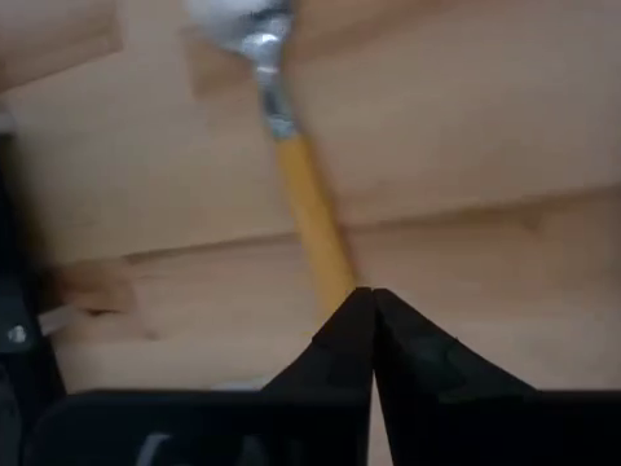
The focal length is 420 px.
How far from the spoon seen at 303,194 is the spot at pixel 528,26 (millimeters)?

97 mm

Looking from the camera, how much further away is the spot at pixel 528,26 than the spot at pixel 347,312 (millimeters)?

46 mm

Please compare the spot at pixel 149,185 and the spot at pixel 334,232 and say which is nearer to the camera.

the spot at pixel 334,232

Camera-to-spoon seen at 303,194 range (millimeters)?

166 mm

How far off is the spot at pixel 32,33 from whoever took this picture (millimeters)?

195 mm

